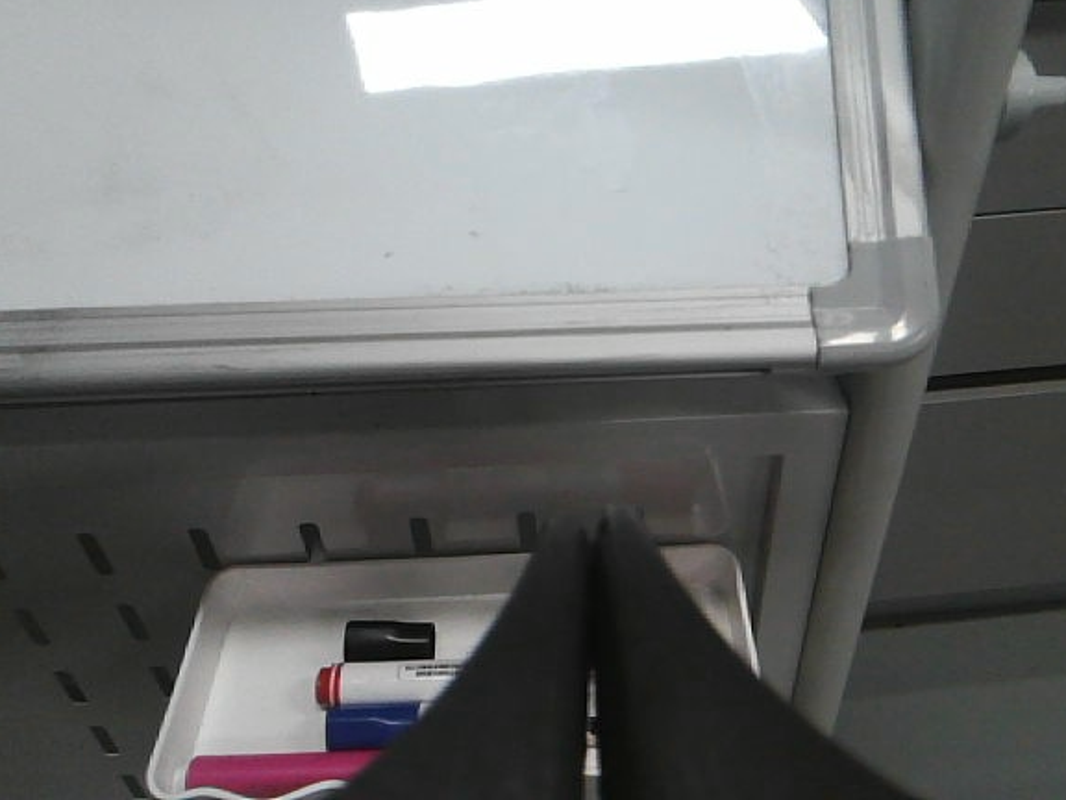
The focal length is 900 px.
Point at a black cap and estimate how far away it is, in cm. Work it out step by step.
Position in the image: (371, 641)
Endpoints: (345, 641), (433, 641)
Size in the image = 433 − 345 = 88 px
Real size ≈ 3.3 cm
Depth = focal length × real size / size in the image = 900 × 3.3 / 88 = 33.8 cm
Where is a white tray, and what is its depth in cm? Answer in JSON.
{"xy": [267, 628], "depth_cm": 34.2}
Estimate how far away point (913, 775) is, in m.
1.046
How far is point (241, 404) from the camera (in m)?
0.278
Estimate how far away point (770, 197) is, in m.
0.236
